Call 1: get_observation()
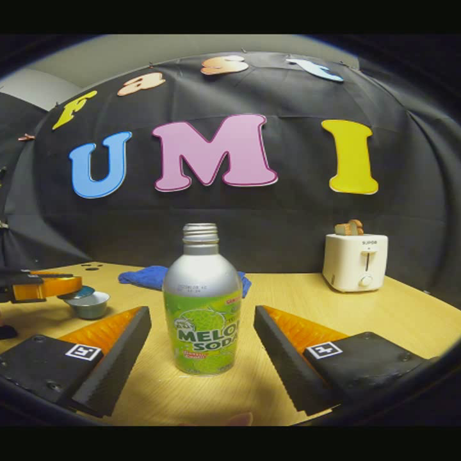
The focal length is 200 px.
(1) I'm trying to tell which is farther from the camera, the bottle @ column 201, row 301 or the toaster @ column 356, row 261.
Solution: The toaster
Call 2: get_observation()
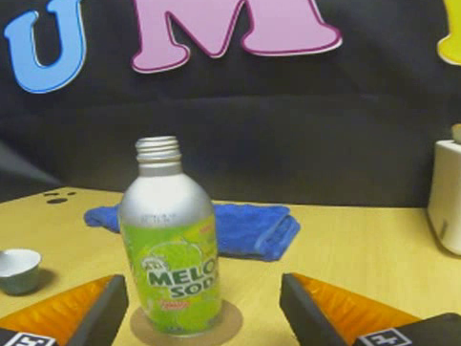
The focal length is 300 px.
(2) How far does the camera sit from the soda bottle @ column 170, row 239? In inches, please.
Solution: 7.0 inches
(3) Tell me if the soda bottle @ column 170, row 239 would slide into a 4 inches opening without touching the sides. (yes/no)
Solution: Yes
